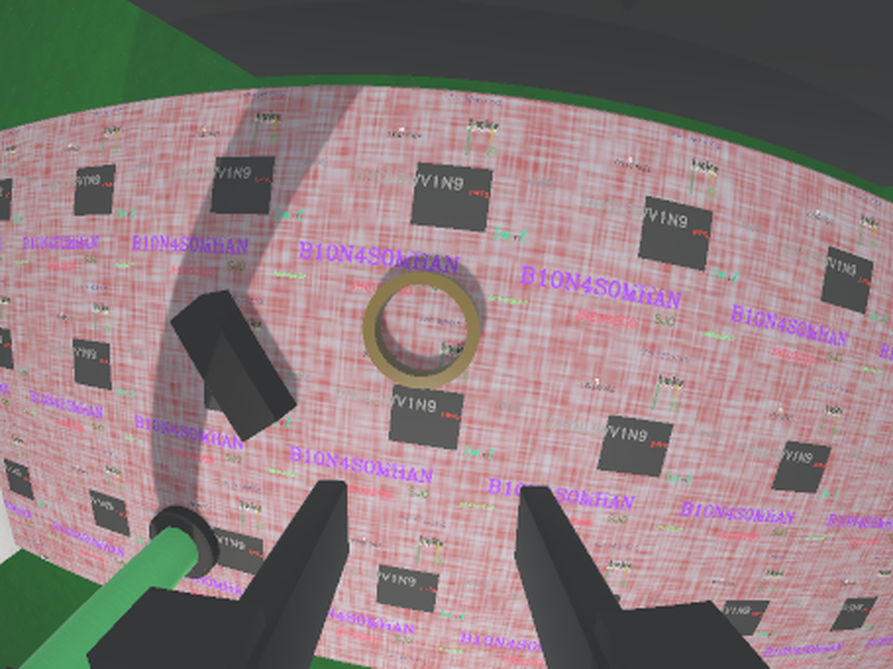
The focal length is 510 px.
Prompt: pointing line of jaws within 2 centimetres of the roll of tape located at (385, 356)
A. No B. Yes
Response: A. No

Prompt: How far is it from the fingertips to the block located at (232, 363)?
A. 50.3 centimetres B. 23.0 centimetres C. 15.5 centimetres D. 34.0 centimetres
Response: D. 34.0 centimetres

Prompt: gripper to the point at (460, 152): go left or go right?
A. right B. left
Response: A. right

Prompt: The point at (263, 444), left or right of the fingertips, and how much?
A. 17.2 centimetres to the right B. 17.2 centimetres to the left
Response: B. 17.2 centimetres to the left

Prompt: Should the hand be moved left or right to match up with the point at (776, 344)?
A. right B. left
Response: A. right

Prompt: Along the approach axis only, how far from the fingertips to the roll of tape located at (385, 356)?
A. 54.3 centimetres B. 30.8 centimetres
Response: B. 30.8 centimetres

